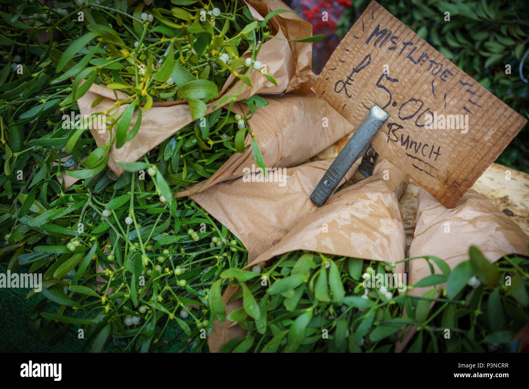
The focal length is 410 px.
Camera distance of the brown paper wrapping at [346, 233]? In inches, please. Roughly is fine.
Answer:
Roughly 18 inches from the viewpoint.
